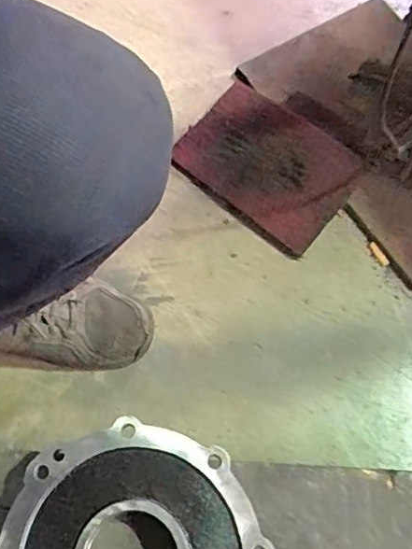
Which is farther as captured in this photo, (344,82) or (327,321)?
(344,82)

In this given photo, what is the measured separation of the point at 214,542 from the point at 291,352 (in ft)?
0.92

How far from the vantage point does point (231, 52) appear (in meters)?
0.88

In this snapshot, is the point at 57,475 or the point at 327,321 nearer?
the point at 57,475

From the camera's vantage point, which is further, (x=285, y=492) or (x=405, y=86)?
(x=405, y=86)

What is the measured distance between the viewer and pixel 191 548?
44.0cm

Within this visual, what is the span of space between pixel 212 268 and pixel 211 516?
336 mm

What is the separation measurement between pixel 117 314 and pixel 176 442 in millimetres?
203

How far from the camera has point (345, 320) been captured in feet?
2.31

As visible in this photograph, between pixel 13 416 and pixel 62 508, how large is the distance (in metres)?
0.22

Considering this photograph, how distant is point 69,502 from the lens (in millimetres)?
449

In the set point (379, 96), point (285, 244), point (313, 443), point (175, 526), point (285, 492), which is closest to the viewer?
point (175, 526)

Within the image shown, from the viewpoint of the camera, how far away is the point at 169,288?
706mm

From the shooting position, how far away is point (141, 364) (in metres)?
0.67

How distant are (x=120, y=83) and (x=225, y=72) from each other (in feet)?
2.03

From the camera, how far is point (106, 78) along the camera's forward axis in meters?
0.27

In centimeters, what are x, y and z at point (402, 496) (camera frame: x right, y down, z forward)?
(16.7, 18.9, 49.8)

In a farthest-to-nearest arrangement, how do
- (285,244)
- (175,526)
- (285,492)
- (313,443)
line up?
(285,244) > (313,443) > (285,492) > (175,526)

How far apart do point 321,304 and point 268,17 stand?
0.48 meters

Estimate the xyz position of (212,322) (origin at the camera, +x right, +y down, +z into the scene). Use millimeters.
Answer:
(7, 58, 694)

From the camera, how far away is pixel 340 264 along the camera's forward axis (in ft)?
2.41

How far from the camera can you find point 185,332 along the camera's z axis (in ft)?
2.25

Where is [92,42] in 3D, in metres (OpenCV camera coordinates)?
(-0.051, -0.103, 0.256)
